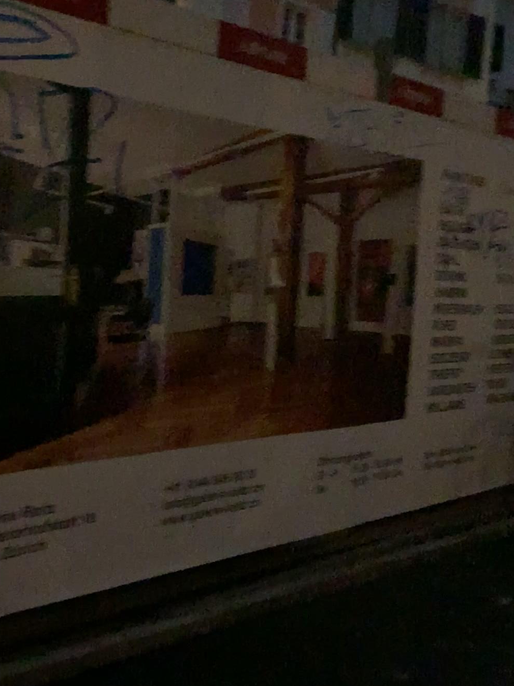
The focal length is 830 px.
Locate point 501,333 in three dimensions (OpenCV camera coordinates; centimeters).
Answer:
(138, -5, 472)

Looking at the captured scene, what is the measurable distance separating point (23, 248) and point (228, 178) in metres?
0.97

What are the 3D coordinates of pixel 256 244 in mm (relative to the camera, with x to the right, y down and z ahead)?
(-3, -404, 3373)

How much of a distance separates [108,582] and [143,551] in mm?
178

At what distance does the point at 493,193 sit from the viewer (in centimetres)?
449

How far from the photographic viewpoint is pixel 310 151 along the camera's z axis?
3537mm

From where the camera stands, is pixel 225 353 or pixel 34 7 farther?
pixel 225 353

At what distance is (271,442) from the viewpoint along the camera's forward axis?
3.55 metres

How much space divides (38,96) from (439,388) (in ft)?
8.67

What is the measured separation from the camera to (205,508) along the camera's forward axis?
3.35 m

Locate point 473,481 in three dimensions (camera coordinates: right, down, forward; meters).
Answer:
(1.23, 0.78, 4.80)

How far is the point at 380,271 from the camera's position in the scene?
396 cm

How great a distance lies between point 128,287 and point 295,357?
0.95 m

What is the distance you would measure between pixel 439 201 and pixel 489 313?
2.69 feet

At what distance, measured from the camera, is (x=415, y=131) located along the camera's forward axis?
392cm

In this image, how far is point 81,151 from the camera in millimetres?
2777

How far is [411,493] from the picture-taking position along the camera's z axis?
4.34 metres

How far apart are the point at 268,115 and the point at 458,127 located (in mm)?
1277

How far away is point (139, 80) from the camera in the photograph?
2870mm
